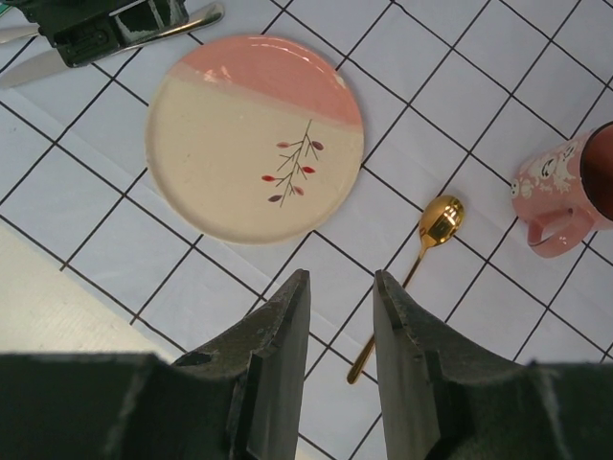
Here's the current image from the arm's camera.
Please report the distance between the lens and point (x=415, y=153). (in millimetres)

I'd estimate 421 millimetres.

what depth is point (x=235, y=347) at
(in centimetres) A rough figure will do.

Roughly 8 centimetres from the viewpoint.

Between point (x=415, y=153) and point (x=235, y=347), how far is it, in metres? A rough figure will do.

approx 0.38 metres

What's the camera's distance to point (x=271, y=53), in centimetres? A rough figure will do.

Its depth is about 42 centimetres.

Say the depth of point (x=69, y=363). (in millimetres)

It's about 34 millimetres away.

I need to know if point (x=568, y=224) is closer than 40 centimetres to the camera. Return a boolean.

true

